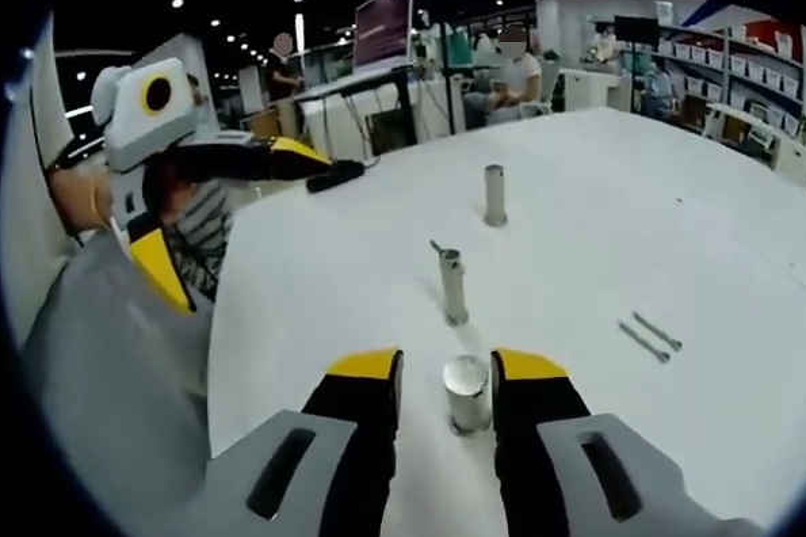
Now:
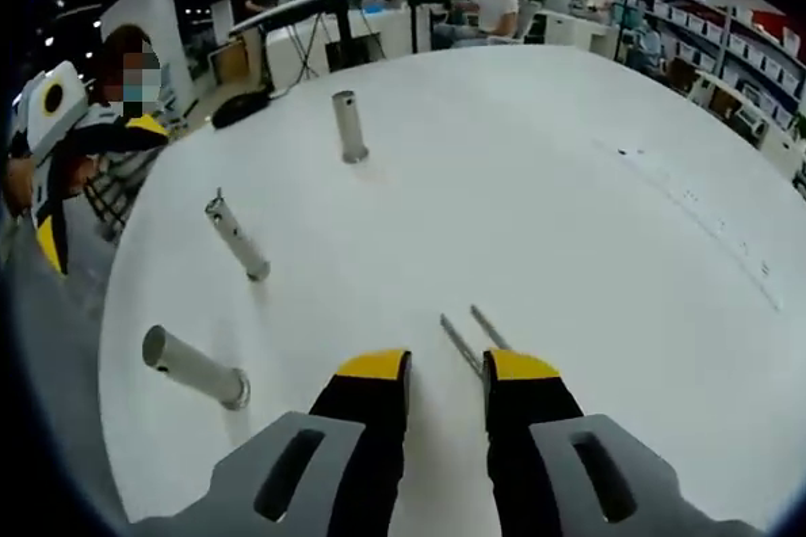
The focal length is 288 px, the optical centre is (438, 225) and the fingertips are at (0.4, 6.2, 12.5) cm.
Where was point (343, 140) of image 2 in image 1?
[488, 205]
